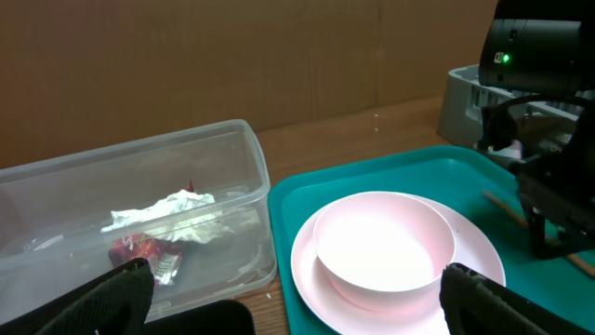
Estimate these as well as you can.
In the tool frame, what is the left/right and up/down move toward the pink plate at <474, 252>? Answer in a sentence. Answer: To line the gripper up with the pink plate at <474, 252> in its own frame, it should move 16.4 cm right and 12.1 cm down.
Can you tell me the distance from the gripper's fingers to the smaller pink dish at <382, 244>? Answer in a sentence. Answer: Right now, the smaller pink dish at <382, 244> is 23.4 cm from the gripper tips.
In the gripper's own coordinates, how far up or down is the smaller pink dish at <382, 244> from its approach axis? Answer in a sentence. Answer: For the arm to point straight at the smaller pink dish at <382, 244>, its up/down shift in the gripper frame is 13.3 cm down.
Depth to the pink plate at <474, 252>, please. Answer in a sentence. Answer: The pink plate at <474, 252> lies at roughly 27.9 cm from the camera.
